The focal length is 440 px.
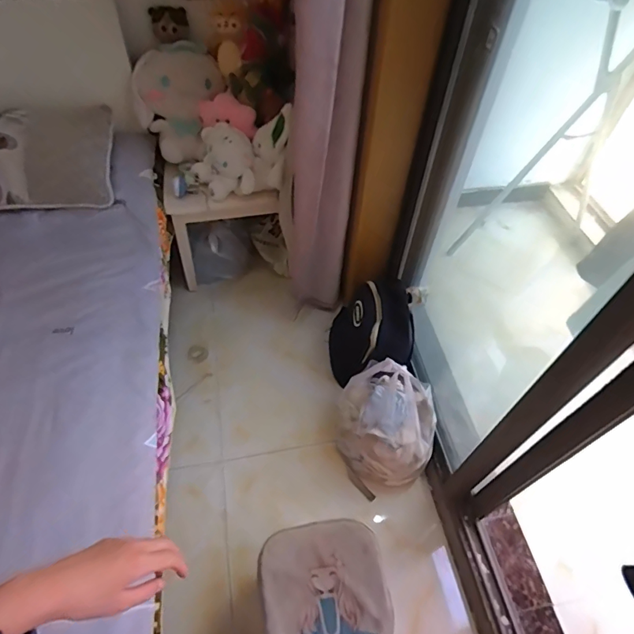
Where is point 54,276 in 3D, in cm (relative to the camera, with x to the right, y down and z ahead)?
(-65.3, -10.0, 110.3)

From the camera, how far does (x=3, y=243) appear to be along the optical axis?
1104mm

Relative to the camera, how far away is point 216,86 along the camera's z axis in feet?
4.260

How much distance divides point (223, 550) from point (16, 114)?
124.2 cm

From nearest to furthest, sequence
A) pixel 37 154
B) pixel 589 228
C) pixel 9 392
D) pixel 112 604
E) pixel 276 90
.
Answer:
pixel 112 604 < pixel 9 392 < pixel 37 154 < pixel 276 90 < pixel 589 228

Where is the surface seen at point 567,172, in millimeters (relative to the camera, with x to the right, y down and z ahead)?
(1043, -603, 1848)

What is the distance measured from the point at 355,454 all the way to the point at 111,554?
906mm

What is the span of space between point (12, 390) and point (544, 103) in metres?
1.635

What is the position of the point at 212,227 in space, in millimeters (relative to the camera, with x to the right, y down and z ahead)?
(-373, -318, 1580)

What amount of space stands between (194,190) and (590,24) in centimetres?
119.5

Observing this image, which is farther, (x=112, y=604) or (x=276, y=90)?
(x=276, y=90)

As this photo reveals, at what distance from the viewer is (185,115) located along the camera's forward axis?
52.25 inches

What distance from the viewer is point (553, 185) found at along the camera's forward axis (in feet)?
6.251

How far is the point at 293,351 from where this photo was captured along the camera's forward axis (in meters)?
1.548

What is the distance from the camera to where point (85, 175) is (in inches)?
46.86

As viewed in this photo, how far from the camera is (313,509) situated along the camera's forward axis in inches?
51.81

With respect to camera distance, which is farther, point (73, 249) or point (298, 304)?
point (298, 304)

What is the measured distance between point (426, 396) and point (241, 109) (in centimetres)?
98.8

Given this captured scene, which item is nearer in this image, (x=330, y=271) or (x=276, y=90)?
(x=276, y=90)

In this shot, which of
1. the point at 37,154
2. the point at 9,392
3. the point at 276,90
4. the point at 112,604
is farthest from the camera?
the point at 276,90

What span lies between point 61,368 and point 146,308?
0.782 ft

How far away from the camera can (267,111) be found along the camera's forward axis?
1293 millimetres

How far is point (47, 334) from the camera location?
1.003 meters
